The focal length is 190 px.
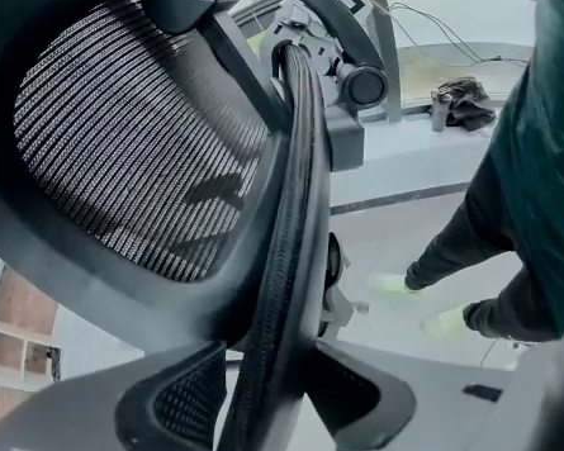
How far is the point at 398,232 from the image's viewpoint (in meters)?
1.042

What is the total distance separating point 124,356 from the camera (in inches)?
24.61

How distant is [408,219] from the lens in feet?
3.410

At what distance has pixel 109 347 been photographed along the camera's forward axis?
1.901 ft

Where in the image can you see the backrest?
[124,156]

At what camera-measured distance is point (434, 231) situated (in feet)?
3.169

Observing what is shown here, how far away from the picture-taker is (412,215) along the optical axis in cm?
103.7
